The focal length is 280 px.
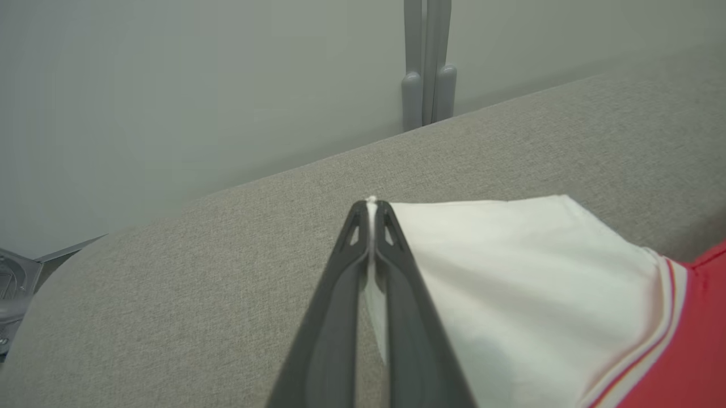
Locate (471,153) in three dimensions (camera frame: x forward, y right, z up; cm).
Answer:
(25.5, 10.1, 3.8)

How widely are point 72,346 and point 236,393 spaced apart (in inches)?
6.05

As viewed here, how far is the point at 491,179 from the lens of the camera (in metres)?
0.232

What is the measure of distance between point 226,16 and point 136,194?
1.452 ft

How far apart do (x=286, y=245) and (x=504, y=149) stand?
20.9 cm

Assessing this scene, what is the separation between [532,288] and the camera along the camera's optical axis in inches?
6.05

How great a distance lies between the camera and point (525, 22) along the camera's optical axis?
0.496m

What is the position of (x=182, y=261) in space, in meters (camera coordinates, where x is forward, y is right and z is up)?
(0.230, -0.152, -0.056)

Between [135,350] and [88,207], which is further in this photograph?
[88,207]

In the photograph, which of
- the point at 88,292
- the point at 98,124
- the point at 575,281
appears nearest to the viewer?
the point at 575,281

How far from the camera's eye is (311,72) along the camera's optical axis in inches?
18.89

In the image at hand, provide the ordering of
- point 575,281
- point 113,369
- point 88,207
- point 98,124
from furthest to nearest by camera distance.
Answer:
1. point 88,207
2. point 98,124
3. point 113,369
4. point 575,281

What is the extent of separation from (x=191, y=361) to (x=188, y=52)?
421 millimetres

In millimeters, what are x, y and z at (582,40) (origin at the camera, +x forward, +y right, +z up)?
(553, 454, 320)

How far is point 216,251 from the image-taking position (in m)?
0.229

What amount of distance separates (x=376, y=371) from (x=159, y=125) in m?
0.540

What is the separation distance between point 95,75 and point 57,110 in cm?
10.1

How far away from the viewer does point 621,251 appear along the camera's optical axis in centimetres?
15.5

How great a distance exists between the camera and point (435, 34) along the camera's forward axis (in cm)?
47.9

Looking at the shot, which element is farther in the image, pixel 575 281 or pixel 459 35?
pixel 459 35

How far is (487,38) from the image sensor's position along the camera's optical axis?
50.2cm

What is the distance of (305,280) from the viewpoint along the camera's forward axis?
202mm

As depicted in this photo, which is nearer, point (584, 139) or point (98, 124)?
point (584, 139)
